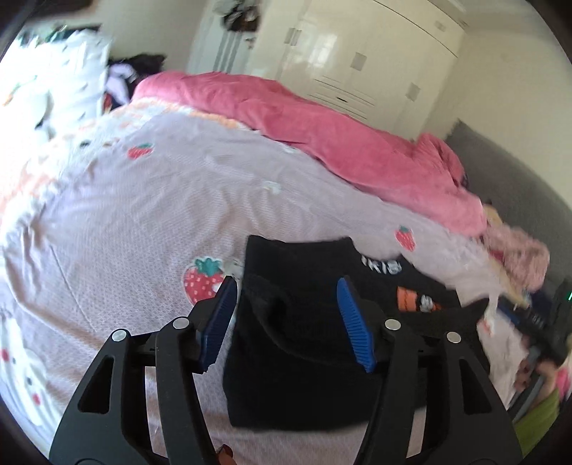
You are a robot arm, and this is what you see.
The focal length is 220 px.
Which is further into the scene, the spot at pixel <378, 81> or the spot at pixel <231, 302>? The spot at pixel <378, 81>.
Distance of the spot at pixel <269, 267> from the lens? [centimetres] ~24.7 centimetres.
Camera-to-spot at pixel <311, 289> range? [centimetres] ~24.3 centimetres.
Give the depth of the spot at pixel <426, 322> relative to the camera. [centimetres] ~24.8 centimetres.
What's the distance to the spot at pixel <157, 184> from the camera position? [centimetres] ~29.8 centimetres.
